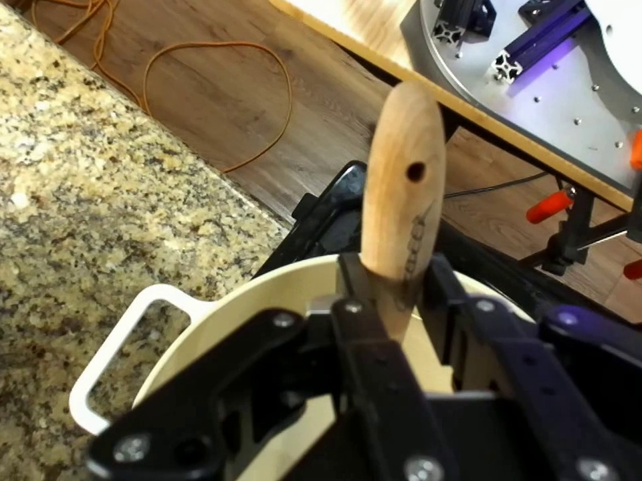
Say which is more distant from the camera: the surface at x=466, y=69 or the wooden spatula at x=403, y=181. The surface at x=466, y=69, I'd say.
Say which is more distant from the camera: the surface at x=152, y=87 or the surface at x=304, y=423. The surface at x=152, y=87, I'd say.
Say which is more distant from the camera: the surface at x=58, y=91 or the surface at x=362, y=333. The surface at x=58, y=91, I'd say.
Say which is more distant from the camera: the surface at x=127, y=461 or the surface at x=429, y=109. The surface at x=429, y=109, I'd say.
How far from the wooden spatula at x=403, y=181 is the surface at x=466, y=69, in cm? Roughly 35.3 centimeters.
